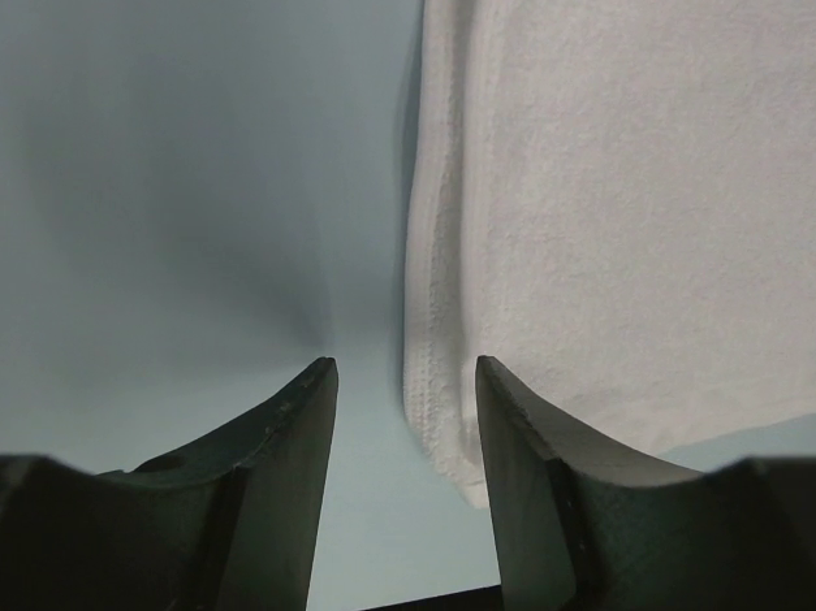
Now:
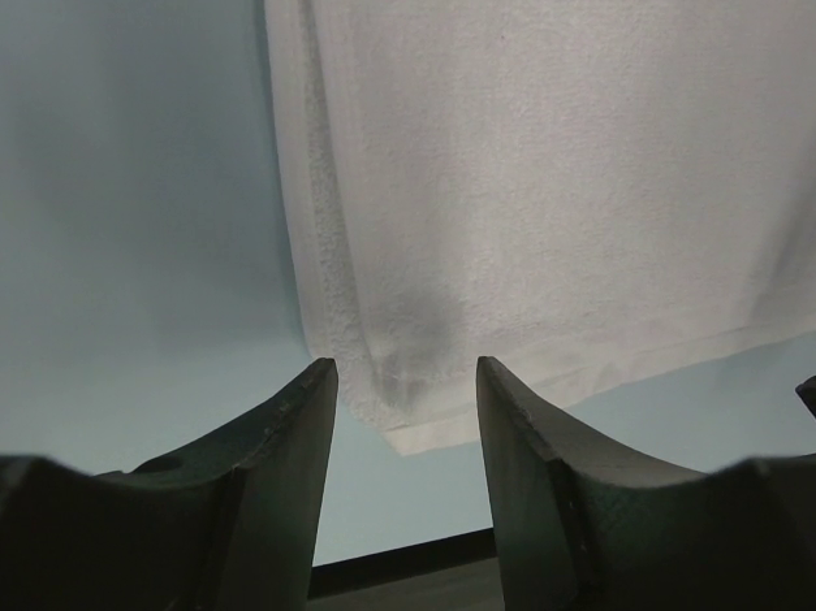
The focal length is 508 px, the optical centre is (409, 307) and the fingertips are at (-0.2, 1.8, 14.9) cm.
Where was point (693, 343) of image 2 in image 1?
[746, 412]
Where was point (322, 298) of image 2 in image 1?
[424, 359]
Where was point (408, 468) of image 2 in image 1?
[478, 521]
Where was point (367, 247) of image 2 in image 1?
[474, 318]
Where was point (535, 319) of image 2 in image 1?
[611, 386]
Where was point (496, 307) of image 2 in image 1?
[578, 374]
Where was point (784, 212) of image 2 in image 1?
out of view
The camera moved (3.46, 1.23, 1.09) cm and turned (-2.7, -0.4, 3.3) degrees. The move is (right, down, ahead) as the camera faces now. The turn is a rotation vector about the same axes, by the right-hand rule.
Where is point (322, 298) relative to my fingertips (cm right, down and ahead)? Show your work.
Match in image 1: (424, 359)
Lens distortion: small
Corrected for the turn = (424, 359) rotated by (2.7, 0.4, -3.3) degrees = (430, 334)
Shift in x = 430 - 322 = 108 px
Pixels from centre = 430 - 409 = 21 px
Depth = (focal length · move right - pixels from centre · move ahead) / shift = (508 · 3.46 - 21 · 1.09) / 108 = (1757.68 - 22.89) / 108 = 1734.79 / 108 = 16.1 cm
Right of the camera = (x - centre x) · depth / focal length = (322 - 409) · 16.1 / 508 = -2.8 cm
Down from the camera = (y - centre y) · depth / focal length = (298 - 307) · 16.1 / 508 = -0.3 cm
Offset = (right, down, depth) - fingertips = (-2.8, -0.3, 16.1) - (-0.2, 1.8, 14.9) = (-2.6, -2.1, 1.2) cm
Between the fingers? no
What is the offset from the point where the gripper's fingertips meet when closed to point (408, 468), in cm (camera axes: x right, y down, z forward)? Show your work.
Match in image 1: (478, 521)
Lens distortion: small
Corrected for the turn = (478, 521) rotated by (2.7, 0.4, -3.3) degrees = (492, 489)
Shift in x = 492 - 408 = 84 px
Pixels from centre = 492 - 409 = 83 px
Depth = (focal length · move right - pixels from centre · move ahead) / shift = (508 · 3.46 - 83 · 1.09) / 84 = (1757.68 - 90.47) / 84 = 1667.21 / 84 = 19.8 cm
Right of the camera = (x - centre x) · depth / focal length = (408 - 409) · 19.8 / 508 = 0.0 cm
Down from the camera = (y - centre y) · depth / focal length = (468 - 307) · 19.8 / 508 = 6.3 cm
Offset = (right, down, depth) - fingertips = (0.0, 6.3, 19.8) - (-0.2, 1.8, 14.9) = (0.2, 4.5, 4.9) cm
Between the fingers? no
